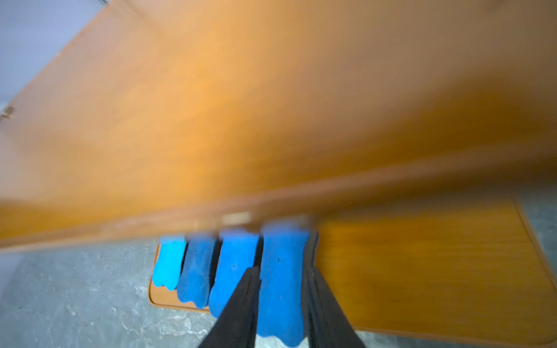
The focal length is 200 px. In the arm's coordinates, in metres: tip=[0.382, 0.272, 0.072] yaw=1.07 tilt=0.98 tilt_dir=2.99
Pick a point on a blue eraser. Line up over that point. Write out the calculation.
Blue eraser: pixel (281, 286)
Spot straight below the gripper: (303, 277)
Offset right in the image ~ -0.014 m
Offset up in the image ~ -0.004 m
Image right, in the arm's axes = (cos(yaw), sin(yaw)) = (cos(1.07), sin(1.07)) = (0.480, 0.877)
Image up, in the arm's axes = (-sin(yaw), cos(yaw)) = (-0.877, 0.480)
Move = offset right * image right + offset up * image up = -0.014 * (0.480, 0.877) + (-0.004) * (-0.877, 0.480) = (-0.003, -0.014) m
Target = tip + move = (0.382, 0.272) + (-0.003, -0.014) = (0.379, 0.258) m
Length of the move = sqrt((-0.003)**2 + (-0.014)**2) = 0.014 m
Already lined up (within 0.02 m)? 0.014 < 0.02, so yes
